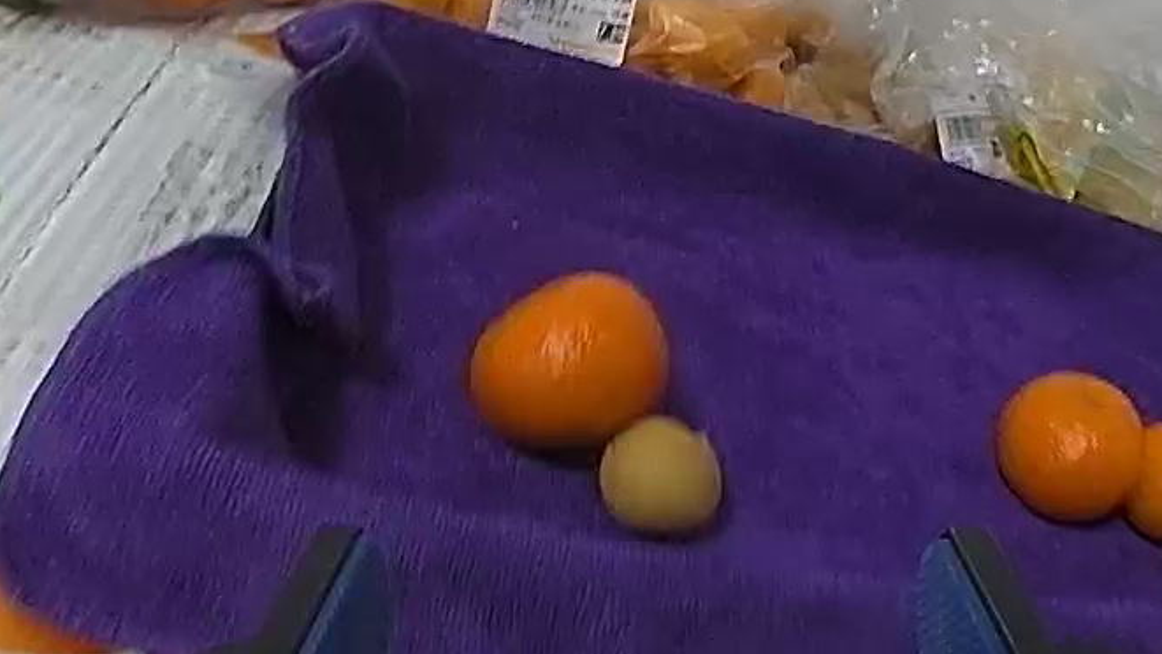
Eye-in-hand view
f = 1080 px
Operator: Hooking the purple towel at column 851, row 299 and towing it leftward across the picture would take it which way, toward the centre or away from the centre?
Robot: toward the centre
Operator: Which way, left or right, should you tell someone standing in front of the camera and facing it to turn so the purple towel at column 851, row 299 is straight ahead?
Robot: left
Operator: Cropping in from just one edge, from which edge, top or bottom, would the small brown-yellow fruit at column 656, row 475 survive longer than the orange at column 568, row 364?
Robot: top
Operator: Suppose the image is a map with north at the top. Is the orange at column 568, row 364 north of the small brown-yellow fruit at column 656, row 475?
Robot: yes
